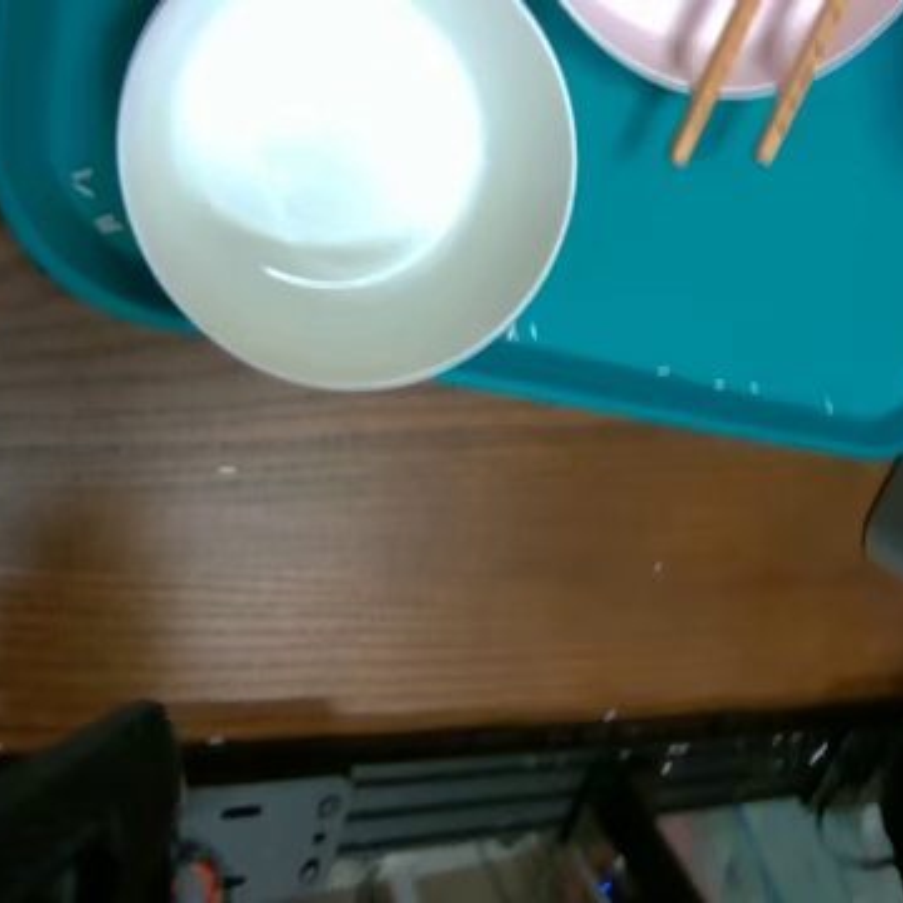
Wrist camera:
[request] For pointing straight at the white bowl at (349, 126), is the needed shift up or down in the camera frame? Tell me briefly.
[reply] Go up to aim at the white bowl at (349, 126).
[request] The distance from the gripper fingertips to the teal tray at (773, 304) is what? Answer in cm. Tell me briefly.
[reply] About 28.9 centimeters straight-line.
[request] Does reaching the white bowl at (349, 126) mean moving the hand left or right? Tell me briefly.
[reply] I'm going with left.
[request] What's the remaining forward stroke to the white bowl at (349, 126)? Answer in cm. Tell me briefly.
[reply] Around 19.3 centimeters to go.
